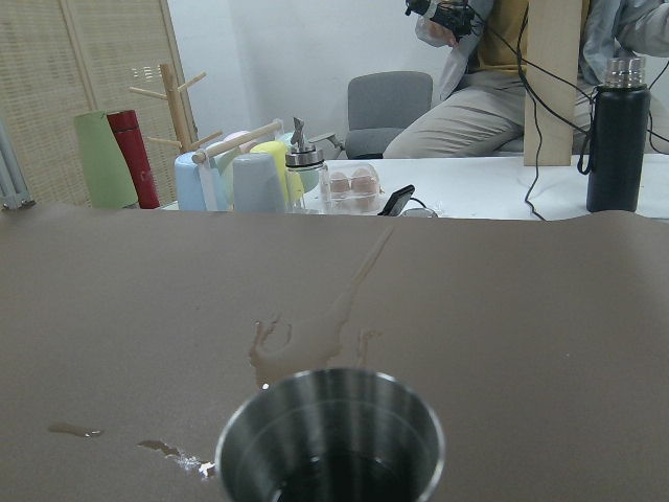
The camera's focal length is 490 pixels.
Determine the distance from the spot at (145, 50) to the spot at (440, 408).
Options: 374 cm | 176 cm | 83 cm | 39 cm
176 cm

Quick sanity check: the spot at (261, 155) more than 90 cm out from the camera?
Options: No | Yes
No

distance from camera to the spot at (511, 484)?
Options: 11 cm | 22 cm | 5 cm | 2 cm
22 cm

